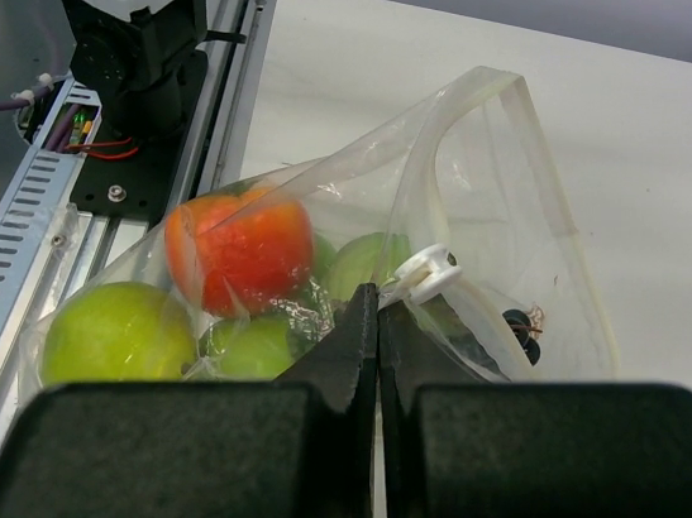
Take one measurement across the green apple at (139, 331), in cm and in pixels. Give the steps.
Physical size ≈ 7.0 cm
Edges: (46, 335), (191, 329)
Size in pixels = √((191 - 46)² + (335 - 329)²) = 145 px
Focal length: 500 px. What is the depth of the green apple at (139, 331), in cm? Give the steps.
Depth = focal length · physical size / size in pixels = 500 · 7.0 / 145 = 24.1 cm
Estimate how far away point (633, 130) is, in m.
0.59
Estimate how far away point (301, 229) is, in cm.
25.9
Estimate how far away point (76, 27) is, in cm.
32.0
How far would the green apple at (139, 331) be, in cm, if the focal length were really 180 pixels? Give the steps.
Depth = focal length · physical size / size in pixels = 180 · 7.0 / 145 = 8.7 cm
